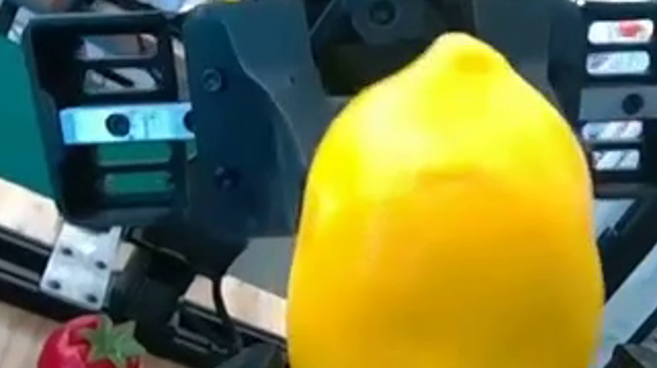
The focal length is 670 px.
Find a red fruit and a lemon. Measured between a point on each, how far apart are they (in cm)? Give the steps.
Red fruit: at (89, 360), depth ≈ 44.5 cm
Lemon: at (443, 301), depth ≈ 9.1 cm
Offset in the image plane ≈ 22.1 cm
Depth offset = 44.5 - 9.1 = 35.4 cm
Total distance = sqrt(offset in the image plane^2 + depth offset^2) = sqrt(22.1^2 + 35.4^2) = 41.7 cm
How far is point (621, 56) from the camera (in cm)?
19.1
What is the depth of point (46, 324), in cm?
52.5
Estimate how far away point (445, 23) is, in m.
0.191
